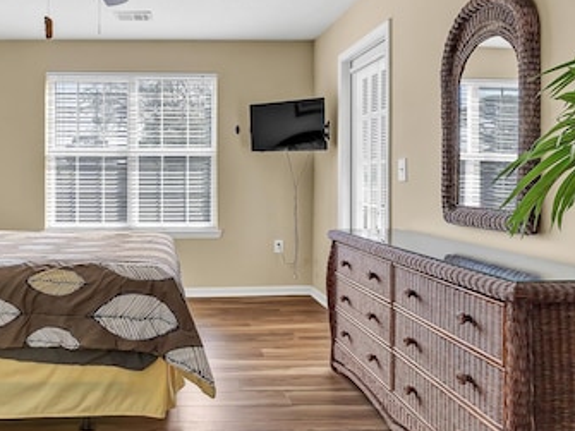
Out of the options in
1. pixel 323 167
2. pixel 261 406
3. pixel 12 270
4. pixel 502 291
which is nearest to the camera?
pixel 502 291

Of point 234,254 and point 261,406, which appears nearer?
point 261,406

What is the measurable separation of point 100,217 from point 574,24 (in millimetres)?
3990

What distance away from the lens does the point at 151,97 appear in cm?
498

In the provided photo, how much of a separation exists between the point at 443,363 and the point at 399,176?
1.57 meters

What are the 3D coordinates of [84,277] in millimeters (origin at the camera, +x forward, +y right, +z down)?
(2338, -890, 274)

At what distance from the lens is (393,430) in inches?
103

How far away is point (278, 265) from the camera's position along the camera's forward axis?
532cm

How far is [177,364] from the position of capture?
236 cm

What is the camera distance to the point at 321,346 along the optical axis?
3855 mm

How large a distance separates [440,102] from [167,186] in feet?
9.17

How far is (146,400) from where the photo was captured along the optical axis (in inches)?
96.3

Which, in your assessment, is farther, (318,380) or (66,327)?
(318,380)

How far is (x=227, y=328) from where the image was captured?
4.15m

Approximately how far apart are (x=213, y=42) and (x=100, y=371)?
3.52 metres

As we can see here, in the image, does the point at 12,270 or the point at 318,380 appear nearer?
the point at 12,270

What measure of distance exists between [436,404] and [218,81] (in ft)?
11.8

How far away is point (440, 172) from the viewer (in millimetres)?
3064

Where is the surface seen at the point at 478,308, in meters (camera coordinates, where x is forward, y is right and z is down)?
(1.96, 0.59, 0.29)

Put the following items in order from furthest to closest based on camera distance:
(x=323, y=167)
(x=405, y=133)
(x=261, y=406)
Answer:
(x=323, y=167) > (x=405, y=133) > (x=261, y=406)

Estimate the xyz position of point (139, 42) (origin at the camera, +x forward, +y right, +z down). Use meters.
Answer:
(4.88, -1.36, -1.60)

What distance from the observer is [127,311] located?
7.75ft

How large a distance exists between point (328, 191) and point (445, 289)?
2.83m
